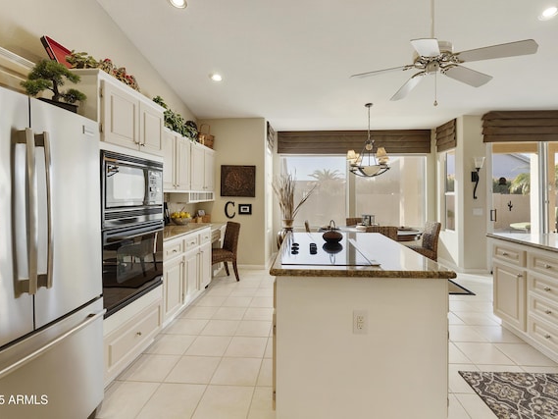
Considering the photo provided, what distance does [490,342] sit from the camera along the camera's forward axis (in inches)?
97.0

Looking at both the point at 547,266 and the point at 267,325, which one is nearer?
the point at 547,266

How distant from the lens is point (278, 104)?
176 inches

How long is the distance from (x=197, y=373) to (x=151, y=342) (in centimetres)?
65

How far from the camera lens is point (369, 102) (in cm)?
427

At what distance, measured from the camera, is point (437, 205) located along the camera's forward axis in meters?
5.66

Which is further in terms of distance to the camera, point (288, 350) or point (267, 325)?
point (267, 325)

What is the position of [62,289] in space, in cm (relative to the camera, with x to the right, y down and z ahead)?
(-110, 41, 148)

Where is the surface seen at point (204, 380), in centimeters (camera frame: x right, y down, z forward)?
(-53, 123, 204)

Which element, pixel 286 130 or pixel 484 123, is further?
pixel 286 130

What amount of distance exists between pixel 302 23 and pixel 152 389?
10.9ft

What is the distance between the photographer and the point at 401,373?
1.48 meters

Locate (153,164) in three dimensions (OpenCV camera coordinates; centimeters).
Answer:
(-111, -40, 255)

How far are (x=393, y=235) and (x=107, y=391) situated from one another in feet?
11.6

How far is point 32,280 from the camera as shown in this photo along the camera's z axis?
1.26 meters

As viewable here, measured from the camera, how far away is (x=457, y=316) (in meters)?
3.03

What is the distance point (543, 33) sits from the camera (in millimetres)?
2686

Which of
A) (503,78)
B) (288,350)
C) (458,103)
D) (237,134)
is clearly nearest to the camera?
(288,350)

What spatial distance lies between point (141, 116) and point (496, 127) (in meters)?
5.32

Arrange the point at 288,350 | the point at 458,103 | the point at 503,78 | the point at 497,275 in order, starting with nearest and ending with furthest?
the point at 288,350, the point at 497,275, the point at 503,78, the point at 458,103

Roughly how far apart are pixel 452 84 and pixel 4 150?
14.8 feet

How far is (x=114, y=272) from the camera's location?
196cm

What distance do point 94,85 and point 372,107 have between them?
382 cm
